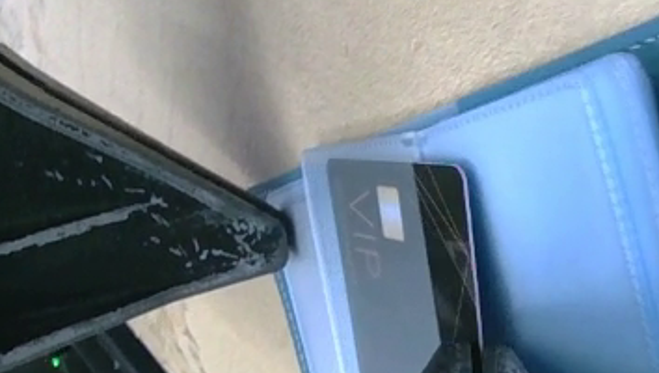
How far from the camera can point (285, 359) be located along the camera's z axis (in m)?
0.252

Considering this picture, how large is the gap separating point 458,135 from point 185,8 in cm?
12.3

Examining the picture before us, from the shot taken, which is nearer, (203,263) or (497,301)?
(497,301)

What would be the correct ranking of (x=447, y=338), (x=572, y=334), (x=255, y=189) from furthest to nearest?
(x=255, y=189) → (x=447, y=338) → (x=572, y=334)

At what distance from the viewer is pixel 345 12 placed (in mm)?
176

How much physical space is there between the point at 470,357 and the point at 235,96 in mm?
120

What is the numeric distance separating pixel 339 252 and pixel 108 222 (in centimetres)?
5.0

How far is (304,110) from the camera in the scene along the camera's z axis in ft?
0.661

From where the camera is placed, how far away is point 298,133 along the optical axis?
0.677ft

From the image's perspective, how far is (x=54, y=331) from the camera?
185 millimetres

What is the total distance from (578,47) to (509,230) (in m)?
0.033

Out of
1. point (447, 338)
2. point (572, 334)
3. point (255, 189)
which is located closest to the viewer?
point (572, 334)

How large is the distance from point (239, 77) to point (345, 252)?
0.209 feet

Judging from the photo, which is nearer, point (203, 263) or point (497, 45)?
point (497, 45)

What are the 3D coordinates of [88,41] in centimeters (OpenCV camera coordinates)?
(-8.3, -5.1, 31.3)

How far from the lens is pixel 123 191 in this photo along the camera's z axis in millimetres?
188

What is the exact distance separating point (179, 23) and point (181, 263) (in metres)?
0.081

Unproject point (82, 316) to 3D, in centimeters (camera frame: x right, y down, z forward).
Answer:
(-5.2, 2.8, 18.8)

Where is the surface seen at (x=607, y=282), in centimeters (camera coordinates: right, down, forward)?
(4.2, 1.5, 11.8)

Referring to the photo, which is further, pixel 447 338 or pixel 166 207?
pixel 166 207

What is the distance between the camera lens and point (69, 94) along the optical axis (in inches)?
7.61

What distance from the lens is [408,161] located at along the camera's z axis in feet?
0.515

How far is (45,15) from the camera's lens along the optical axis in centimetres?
34.4
